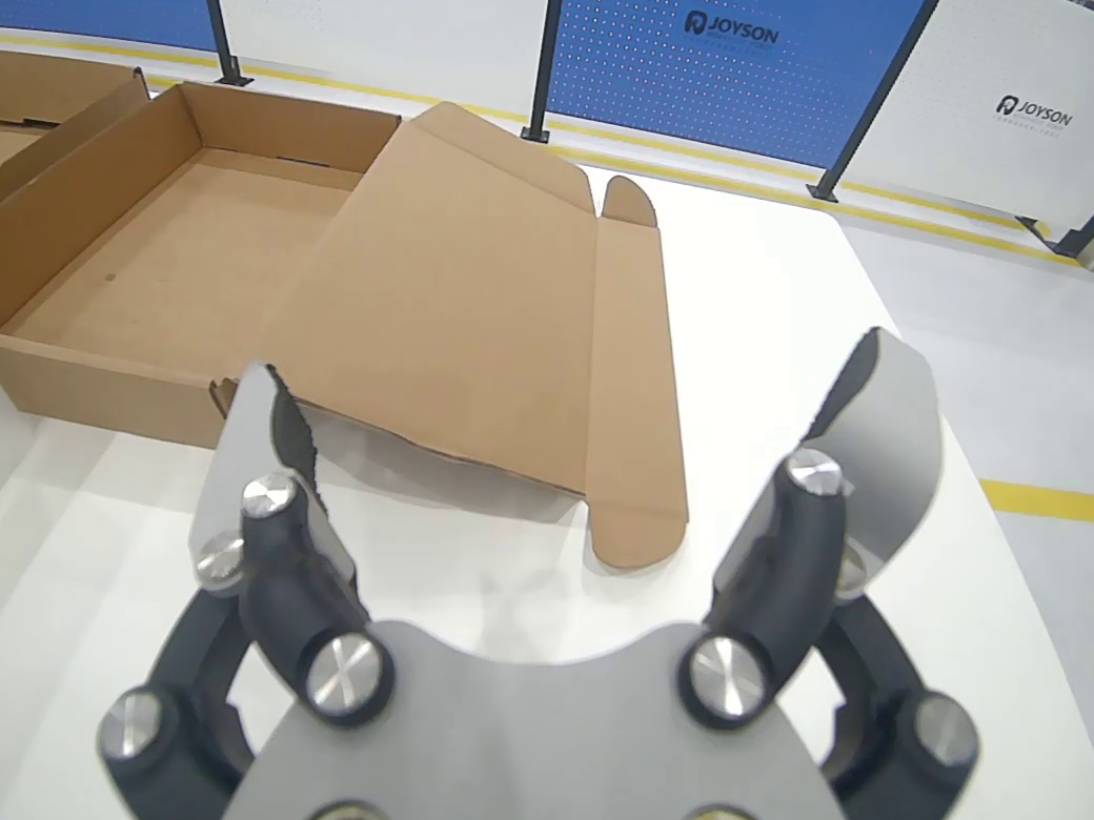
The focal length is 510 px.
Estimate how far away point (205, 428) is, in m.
0.270
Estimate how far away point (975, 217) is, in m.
2.570
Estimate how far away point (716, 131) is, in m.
2.394
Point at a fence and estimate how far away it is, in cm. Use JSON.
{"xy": [825, 28], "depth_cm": 200.3}
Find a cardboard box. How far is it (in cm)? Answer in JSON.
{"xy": [450, 299], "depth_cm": 33.6}
